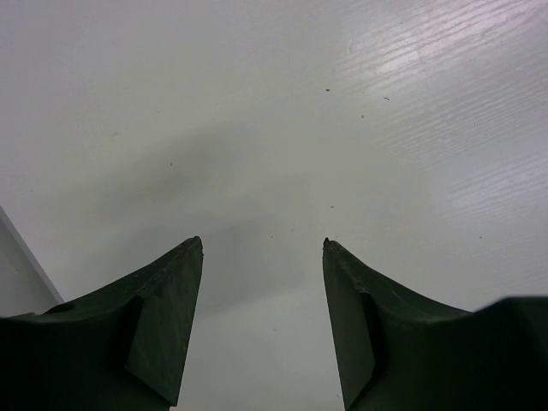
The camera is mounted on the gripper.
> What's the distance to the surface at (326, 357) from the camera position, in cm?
29.4
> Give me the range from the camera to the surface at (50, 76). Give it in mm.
245
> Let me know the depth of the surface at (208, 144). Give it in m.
0.249
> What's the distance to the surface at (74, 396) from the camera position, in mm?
60
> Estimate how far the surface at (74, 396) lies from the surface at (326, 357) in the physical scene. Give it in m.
0.266
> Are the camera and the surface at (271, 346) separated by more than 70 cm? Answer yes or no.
no
